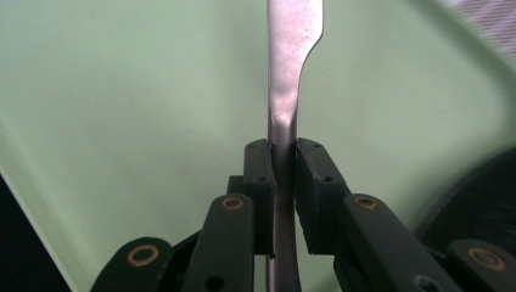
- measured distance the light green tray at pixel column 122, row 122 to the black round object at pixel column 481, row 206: 21 cm
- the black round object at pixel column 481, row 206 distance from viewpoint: 13 cm
